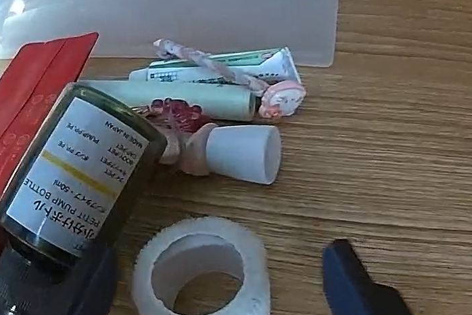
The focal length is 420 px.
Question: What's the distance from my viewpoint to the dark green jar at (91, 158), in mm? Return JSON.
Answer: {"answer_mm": 119}

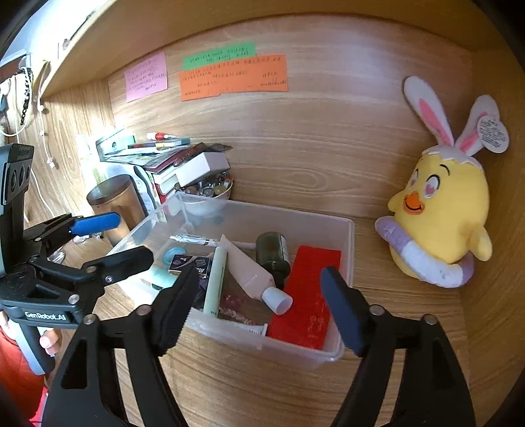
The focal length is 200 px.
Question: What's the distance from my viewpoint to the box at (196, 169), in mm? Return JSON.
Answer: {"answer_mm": 319}

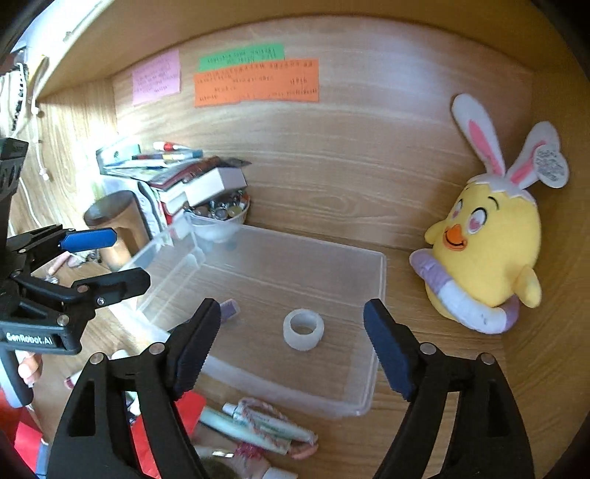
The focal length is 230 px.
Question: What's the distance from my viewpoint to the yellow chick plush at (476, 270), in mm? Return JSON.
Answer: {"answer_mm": 167}

